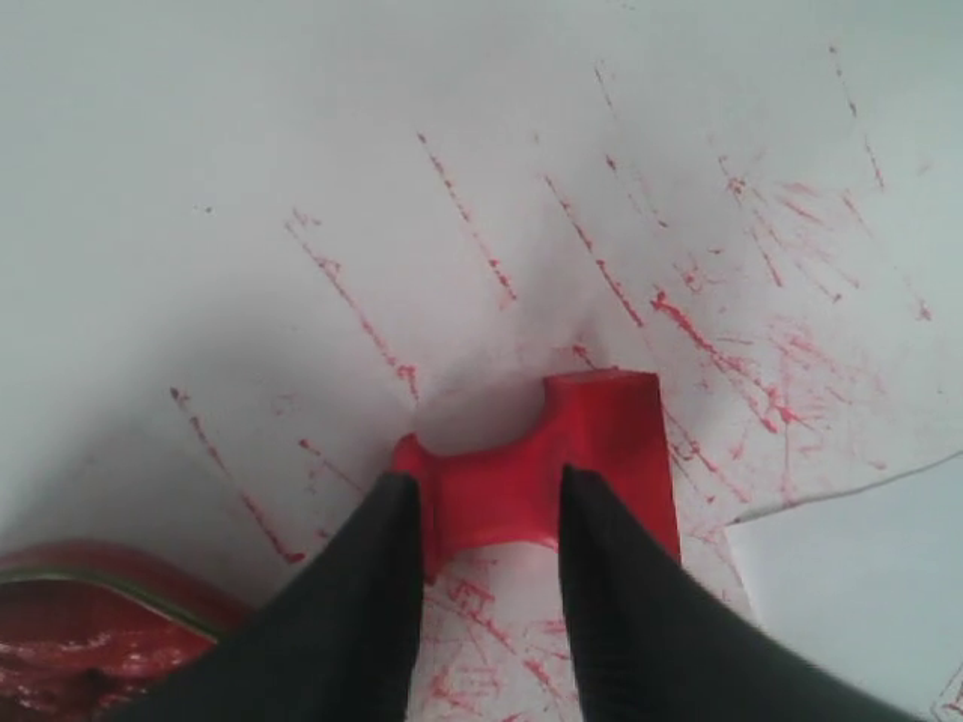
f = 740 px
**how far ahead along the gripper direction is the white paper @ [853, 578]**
approximately 5.2 centimetres

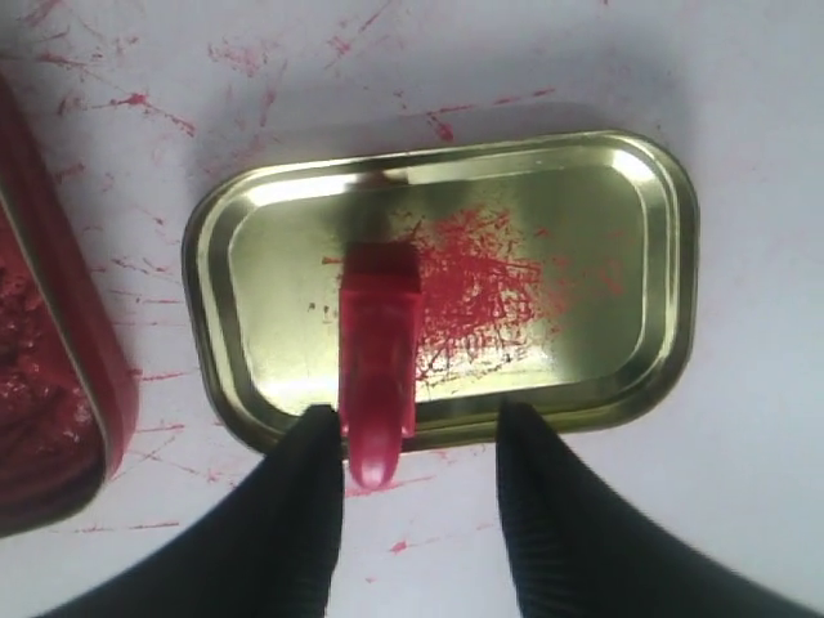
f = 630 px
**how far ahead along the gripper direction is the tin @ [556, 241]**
approximately 6.9 centimetres

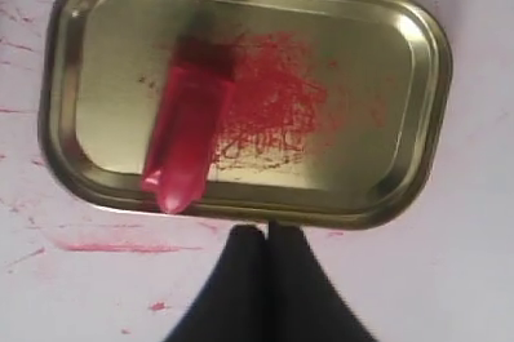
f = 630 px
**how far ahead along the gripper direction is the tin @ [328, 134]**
approximately 11.1 centimetres

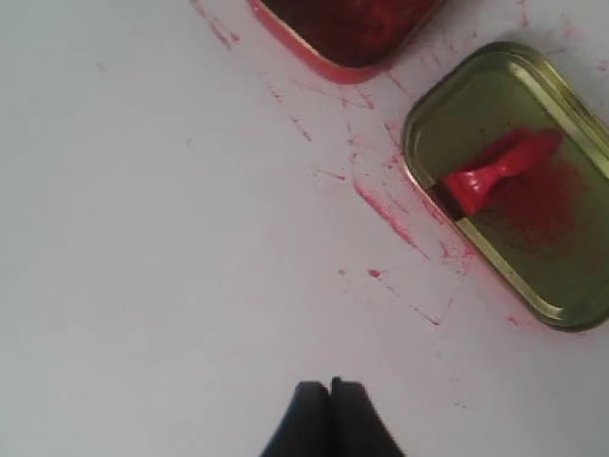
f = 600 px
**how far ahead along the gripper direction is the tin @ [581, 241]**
approximately 17.4 centimetres

